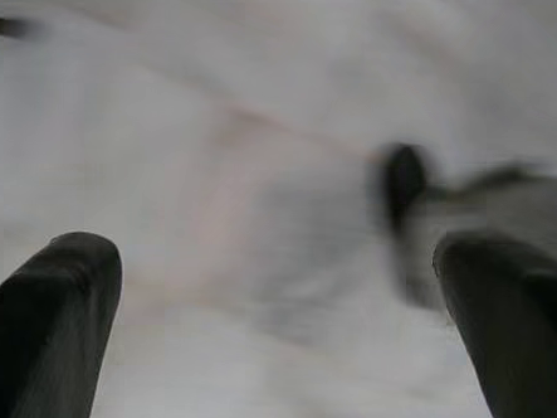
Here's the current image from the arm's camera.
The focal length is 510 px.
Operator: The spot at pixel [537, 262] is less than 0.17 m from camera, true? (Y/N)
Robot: Y.
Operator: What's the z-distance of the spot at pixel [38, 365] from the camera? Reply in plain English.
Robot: Relative to the camera, the spot at pixel [38, 365] sits at a depth of 59 mm.
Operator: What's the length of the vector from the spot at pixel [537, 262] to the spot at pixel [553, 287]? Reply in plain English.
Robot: Between the spot at pixel [537, 262] and the spot at pixel [553, 287], the distance is 9 mm.
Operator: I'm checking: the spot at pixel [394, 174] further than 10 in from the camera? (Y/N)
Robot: Y.
